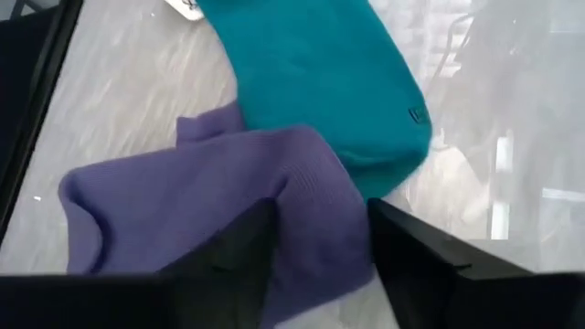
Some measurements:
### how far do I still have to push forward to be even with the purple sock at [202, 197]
0.7 inches

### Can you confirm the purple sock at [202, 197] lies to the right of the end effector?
no

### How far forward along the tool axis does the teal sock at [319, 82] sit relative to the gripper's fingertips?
1.7 inches

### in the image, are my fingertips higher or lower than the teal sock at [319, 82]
lower

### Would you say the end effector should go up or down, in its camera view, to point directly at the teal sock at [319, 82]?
up

